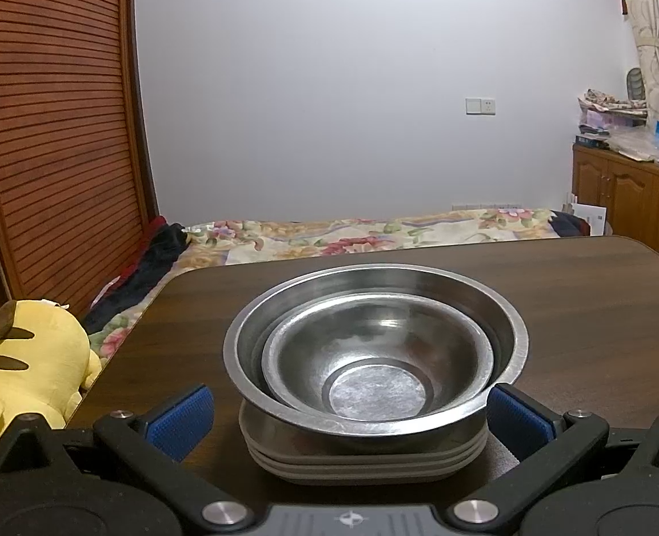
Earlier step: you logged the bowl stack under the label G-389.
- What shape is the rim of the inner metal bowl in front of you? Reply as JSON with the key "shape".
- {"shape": "round"}
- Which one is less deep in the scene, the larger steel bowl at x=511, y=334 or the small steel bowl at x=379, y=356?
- the larger steel bowl
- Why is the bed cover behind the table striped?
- It isn't striped; it's floral.
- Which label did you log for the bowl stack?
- G-389
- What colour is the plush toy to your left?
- Mostly yellow
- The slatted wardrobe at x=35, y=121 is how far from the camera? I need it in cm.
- It's 78.3 cm away.
